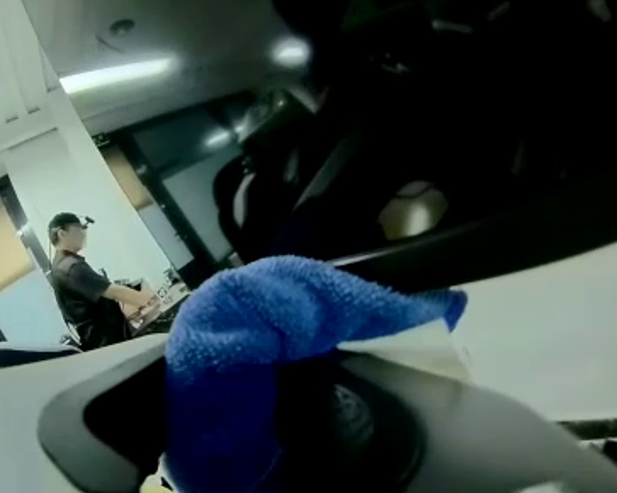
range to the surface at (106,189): 5.6 feet
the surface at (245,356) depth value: 0.2 feet
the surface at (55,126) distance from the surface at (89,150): 1.6 feet
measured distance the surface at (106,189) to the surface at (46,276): 3.3 feet
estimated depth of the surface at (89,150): 5.2 feet
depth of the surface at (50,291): 5.1 feet
